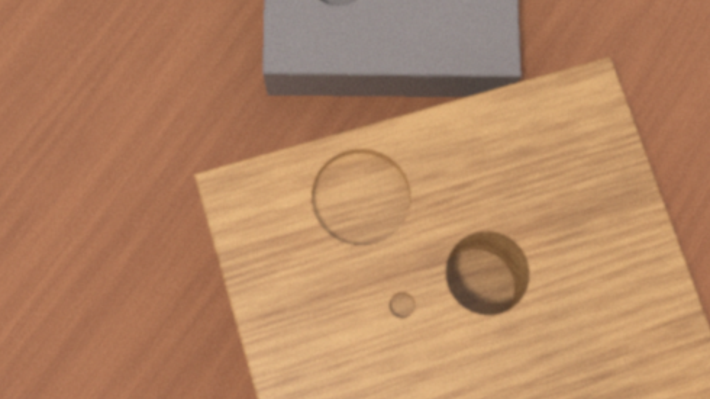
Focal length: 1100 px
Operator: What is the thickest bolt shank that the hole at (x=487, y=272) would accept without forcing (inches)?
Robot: 1.0 inches
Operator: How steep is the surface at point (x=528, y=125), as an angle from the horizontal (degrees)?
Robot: 0°
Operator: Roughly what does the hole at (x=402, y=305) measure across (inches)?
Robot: 0.3 inches
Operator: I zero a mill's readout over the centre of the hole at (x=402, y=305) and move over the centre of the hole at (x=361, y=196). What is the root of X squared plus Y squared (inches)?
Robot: 1.3 inches
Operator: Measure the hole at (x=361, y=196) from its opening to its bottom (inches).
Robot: 0.2 inches
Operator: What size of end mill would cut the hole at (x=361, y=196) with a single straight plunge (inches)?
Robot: 1.1 inches
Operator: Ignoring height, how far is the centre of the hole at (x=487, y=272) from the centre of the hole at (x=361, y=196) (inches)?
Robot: 1.7 inches
